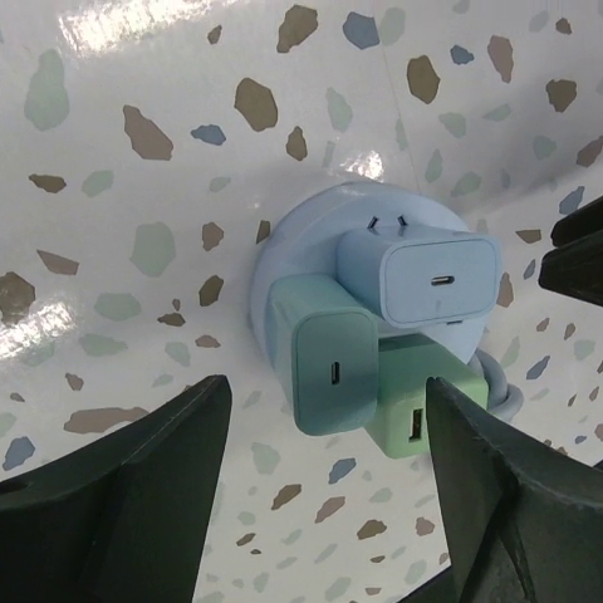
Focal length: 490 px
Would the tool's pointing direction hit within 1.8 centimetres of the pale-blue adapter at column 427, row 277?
nope
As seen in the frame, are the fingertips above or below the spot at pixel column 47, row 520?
In the frame, the fingertips are above the spot at pixel column 47, row 520.
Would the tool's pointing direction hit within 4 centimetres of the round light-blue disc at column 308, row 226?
yep
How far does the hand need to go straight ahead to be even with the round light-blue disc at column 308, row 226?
Only counting the approach direction, the round light-blue disc at column 308, row 226 is forward of the fingertip plane by 2.3 inches.
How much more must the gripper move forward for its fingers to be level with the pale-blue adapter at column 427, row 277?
The fingertips would draw level with the pale-blue adapter at column 427, row 277 after a forward move of 1.0 inches.
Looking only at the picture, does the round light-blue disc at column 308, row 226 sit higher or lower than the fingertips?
In the picture, the round light-blue disc at column 308, row 226 appears higher than the fingertips.
